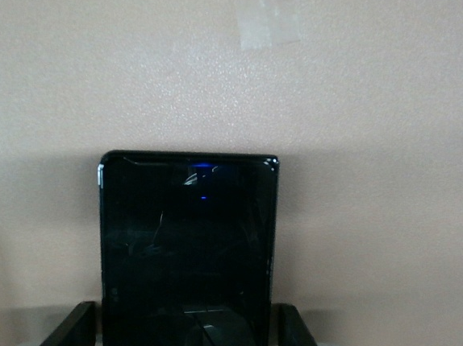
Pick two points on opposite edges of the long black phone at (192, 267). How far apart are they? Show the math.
Physical size ≈ 7.0 cm
Opposite edges: (102, 267), (272, 267)
Size in pixels = 272 - 102 = 170 px
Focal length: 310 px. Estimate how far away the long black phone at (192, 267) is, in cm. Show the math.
Distance from the camera = focal length * physical size / size in pixels = 310 * 7.0 / 170 = 12.8 cm
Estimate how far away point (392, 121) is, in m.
0.130
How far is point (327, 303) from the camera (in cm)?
14.5
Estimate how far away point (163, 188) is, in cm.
12.3
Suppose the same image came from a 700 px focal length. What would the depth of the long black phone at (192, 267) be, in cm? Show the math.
Distance from the camera = focal length * physical size / size in pixels = 700 * 7.0 / 170 = 28.8 cm
